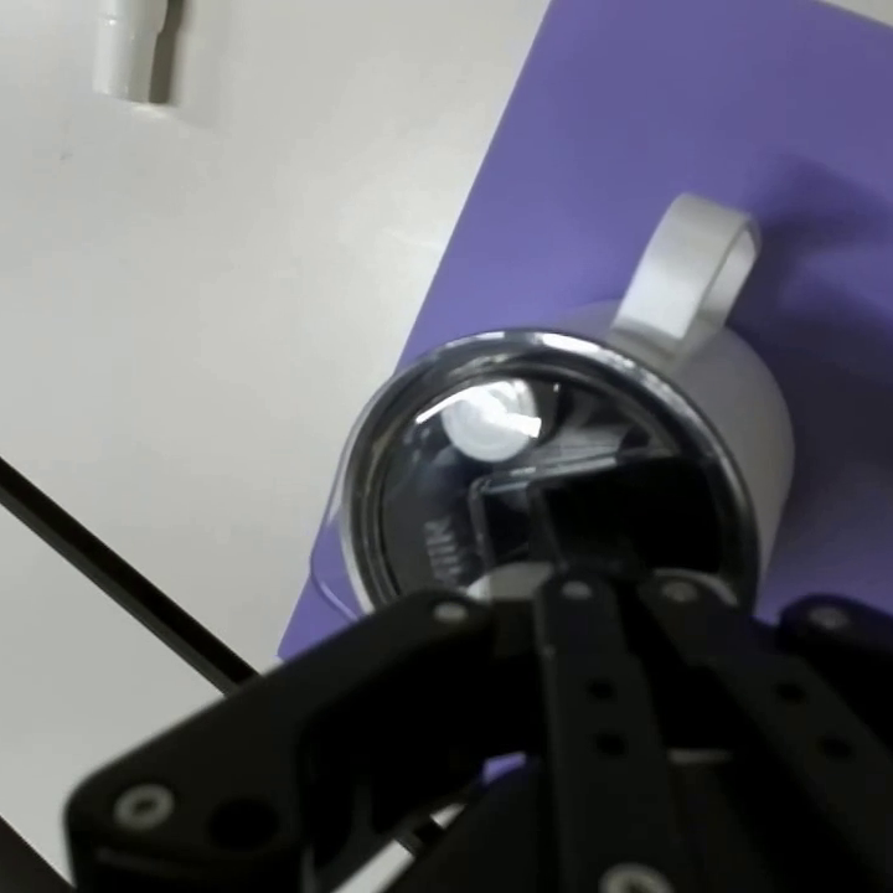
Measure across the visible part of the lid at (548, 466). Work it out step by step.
Physical size ≈ 8.0 cm
Edges: (344, 470), (732, 463)
Size in pixels = sqrt((732 - 344)^2 + (470 - 463)^2) = 388 px
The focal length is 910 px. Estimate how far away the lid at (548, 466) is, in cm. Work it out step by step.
Depth = focal length * physical size / size in pixels = 910 * 8.0 / 388 = 18.8 cm
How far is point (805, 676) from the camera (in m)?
0.101
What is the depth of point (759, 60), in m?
0.236
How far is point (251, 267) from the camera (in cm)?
31.8
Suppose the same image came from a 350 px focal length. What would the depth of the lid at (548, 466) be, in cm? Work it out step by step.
Depth = focal length * physical size / size in pixels = 350 * 8.0 / 388 = 7.2 cm
